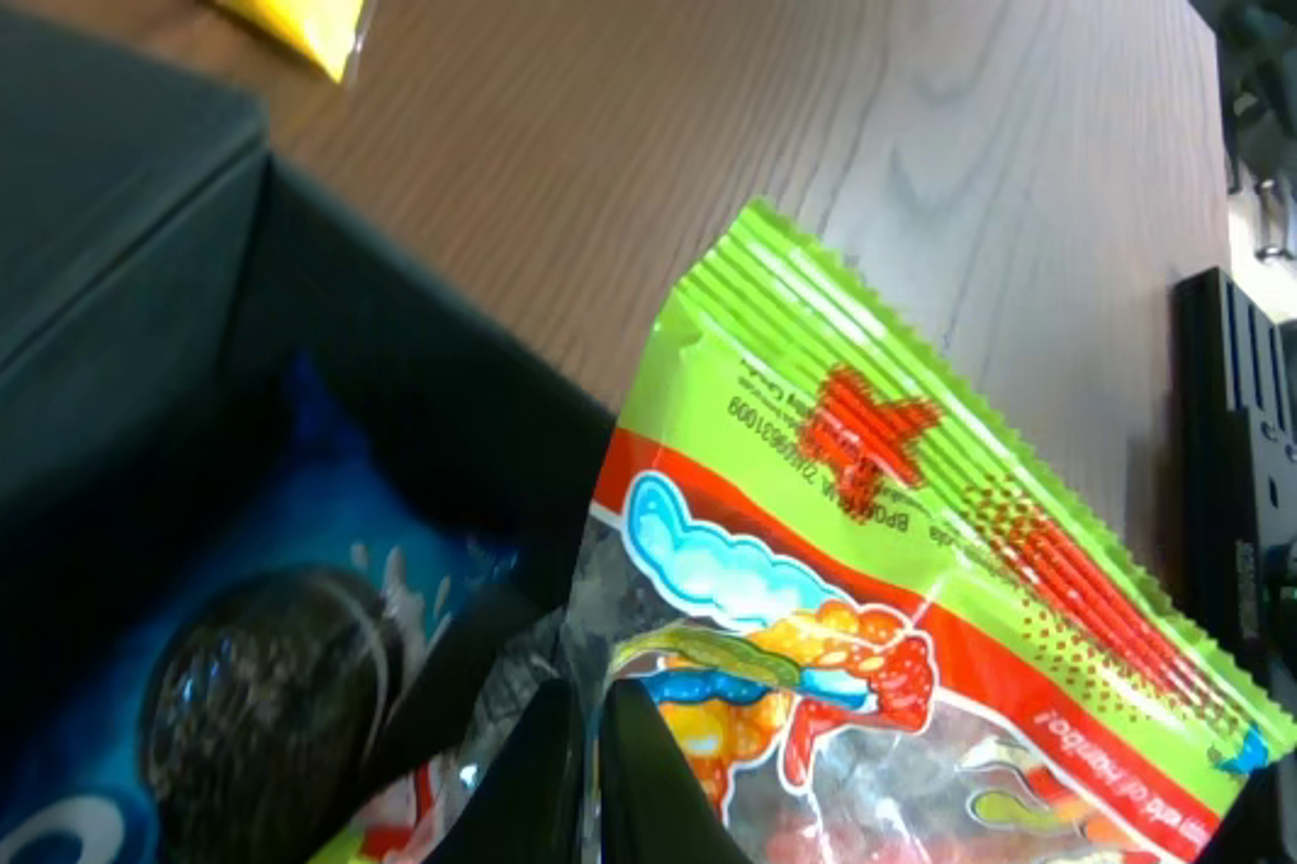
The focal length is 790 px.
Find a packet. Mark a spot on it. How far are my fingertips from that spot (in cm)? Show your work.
Where the fingertips would meet: at (580, 718), depth ≈ 9.5 cm
Packet: at (183, 775), depth ≈ 10.2 cm
Ahead = object depth - fingertip depth = 10.2 - 9.5 = 0.7 cm
Right of the fingertips ≈ -5.2 cm
Down from the fingertips ≈ 1.0 cm
Straight-line distance = sqrt(ahead^2 + right^2 + down^2) = sqrt(0.7^2 + (-5.2)^2 + 1.0^2) = 5.3 cm
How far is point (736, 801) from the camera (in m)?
0.096
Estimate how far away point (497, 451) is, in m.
0.119
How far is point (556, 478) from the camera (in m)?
0.120
